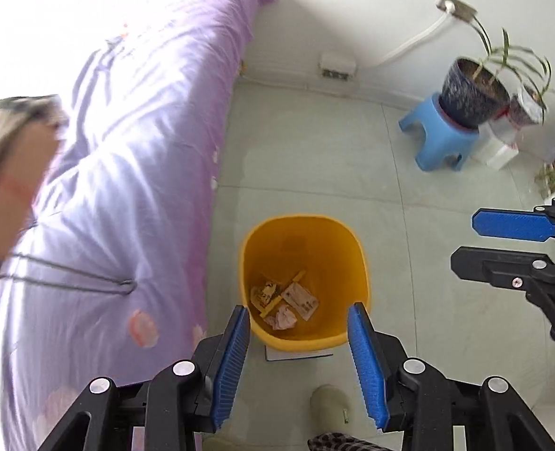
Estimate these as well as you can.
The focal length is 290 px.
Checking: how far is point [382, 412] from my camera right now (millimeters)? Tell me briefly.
The distance between the lens and point [382, 412] is 63 mm.
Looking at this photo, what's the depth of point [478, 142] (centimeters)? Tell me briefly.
From the viewpoint of this photo, point [478, 142] is 105.8 cm away.
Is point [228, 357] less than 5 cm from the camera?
No.
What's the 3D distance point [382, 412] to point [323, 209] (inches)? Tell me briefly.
Going straight from point [382, 412] to point [323, 209] covers 35.0 in.
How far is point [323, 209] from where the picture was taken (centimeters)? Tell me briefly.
Point [323, 209] has a depth from the camera of 93.6 cm.
